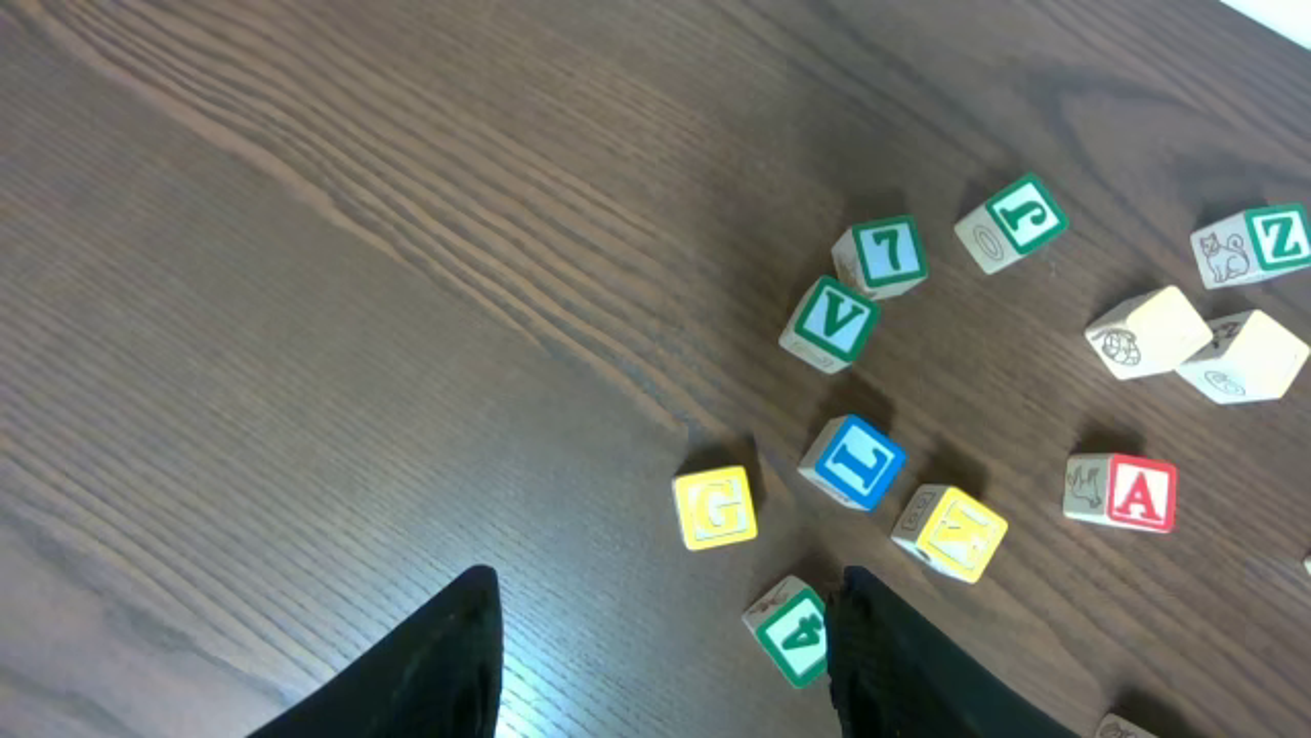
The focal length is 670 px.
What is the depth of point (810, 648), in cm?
26.9
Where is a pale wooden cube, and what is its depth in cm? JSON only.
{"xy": [1244, 367], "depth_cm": 29.2}
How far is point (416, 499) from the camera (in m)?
0.30
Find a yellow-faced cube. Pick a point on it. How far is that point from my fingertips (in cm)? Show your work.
Where the fingertips would meet: pixel (654, 605), depth ≈ 9.5 cm
Yellow-faced cube: pixel (711, 493), depth ≈ 27.6 cm
Forward = object depth − fingertip depth = 27.6 − 9.5 = 18.1 cm
Right of the fingertips ≈ 2.2 cm
Down from the fingertips ≈ 1.7 cm
Distance = √(forward² + right² + down²) = √(18.1² + 2.2² + 1.7²) = 18.3 cm
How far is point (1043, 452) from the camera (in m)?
0.31
